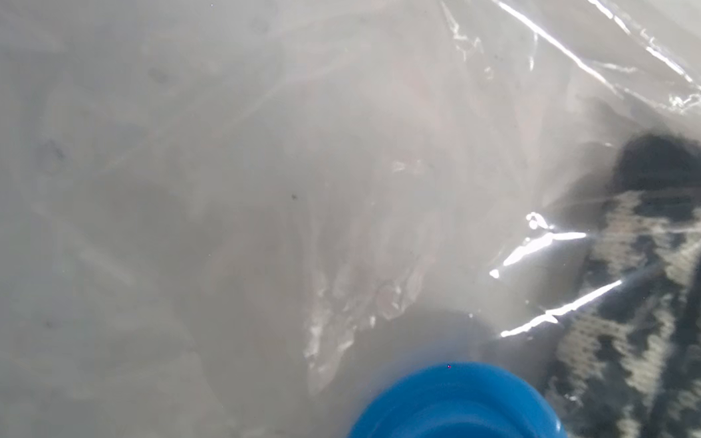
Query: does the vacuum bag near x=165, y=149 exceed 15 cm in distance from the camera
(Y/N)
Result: N
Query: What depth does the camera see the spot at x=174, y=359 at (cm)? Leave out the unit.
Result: 9.5
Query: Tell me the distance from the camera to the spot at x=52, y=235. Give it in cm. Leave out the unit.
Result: 9.4
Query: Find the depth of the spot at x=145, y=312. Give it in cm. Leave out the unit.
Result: 9.5
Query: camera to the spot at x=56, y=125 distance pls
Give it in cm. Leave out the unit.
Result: 9.6
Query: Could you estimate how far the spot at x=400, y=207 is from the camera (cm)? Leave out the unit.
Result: 10.4
